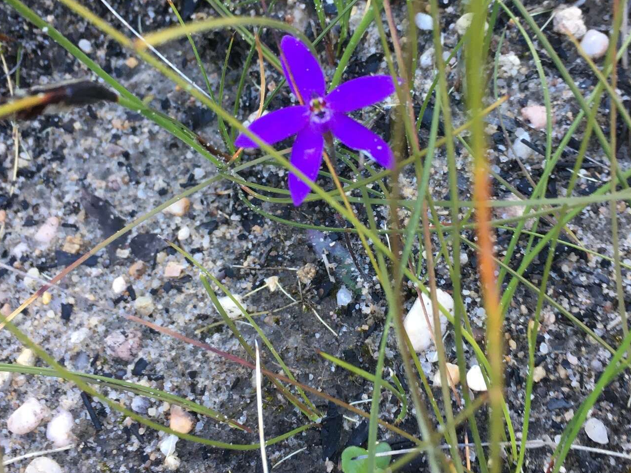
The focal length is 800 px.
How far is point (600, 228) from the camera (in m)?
0.13
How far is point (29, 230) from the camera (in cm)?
14.6
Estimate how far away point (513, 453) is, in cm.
11.5
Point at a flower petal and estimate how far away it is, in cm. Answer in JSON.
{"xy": [305, 161], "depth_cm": 11.7}
